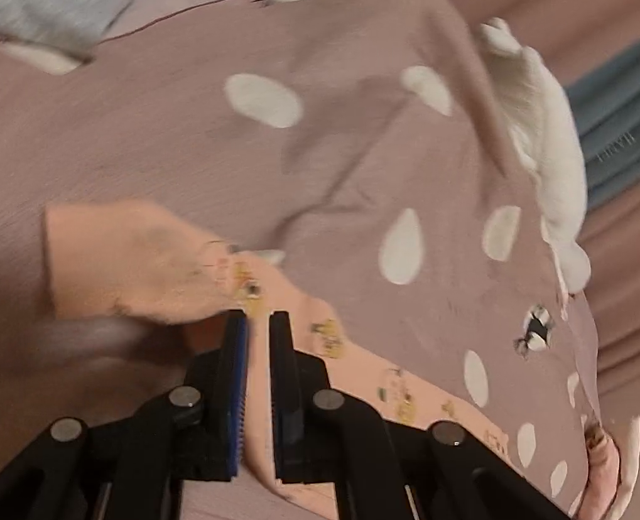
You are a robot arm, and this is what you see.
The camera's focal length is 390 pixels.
Tell me which of the spot at pixel (173, 413) and the spot at pixel (313, 508) is more distant from the lens. Reply in plain English.
=> Of the spot at pixel (173, 413) and the spot at pixel (313, 508), the one with the larger depth is the spot at pixel (313, 508).
Tell me which of the spot at pixel (529, 10) and the spot at pixel (352, 219) is more distant from the lens. Reply in plain English.
=> Of the spot at pixel (529, 10) and the spot at pixel (352, 219), the one with the larger depth is the spot at pixel (529, 10).
Tell me which of the spot at pixel (257, 133) and the spot at pixel (53, 478) is more distant from the lens. Reply in plain English.
=> Of the spot at pixel (257, 133) and the spot at pixel (53, 478), the one with the larger depth is the spot at pixel (257, 133).
